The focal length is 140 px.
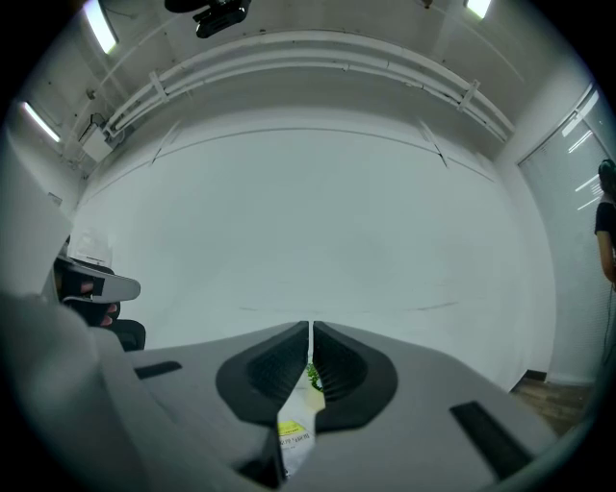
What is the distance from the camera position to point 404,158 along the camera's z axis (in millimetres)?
776

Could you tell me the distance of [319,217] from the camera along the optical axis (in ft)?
2.076

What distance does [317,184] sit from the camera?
0.690 meters

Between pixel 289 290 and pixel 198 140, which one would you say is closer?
pixel 289 290

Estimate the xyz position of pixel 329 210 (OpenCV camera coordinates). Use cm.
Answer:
(9.2, -16.8, 64.3)

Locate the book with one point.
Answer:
(296,427)

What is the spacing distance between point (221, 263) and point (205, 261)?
9.1 cm

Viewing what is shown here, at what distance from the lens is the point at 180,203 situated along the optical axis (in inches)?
26.41

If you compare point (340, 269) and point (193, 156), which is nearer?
point (340, 269)

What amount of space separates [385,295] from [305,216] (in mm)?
473

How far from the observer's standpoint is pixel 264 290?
54.1 cm

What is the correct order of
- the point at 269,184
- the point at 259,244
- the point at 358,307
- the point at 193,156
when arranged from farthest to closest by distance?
the point at 193,156 > the point at 269,184 > the point at 259,244 > the point at 358,307

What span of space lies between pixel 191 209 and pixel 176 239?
18.5 centimetres

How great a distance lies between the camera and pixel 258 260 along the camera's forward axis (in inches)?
22.71

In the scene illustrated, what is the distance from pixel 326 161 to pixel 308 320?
792mm

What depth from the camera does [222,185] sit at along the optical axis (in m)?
0.695

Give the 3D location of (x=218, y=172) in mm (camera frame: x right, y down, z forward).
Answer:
(-546, -453, 729)

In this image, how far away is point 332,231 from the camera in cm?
61.4
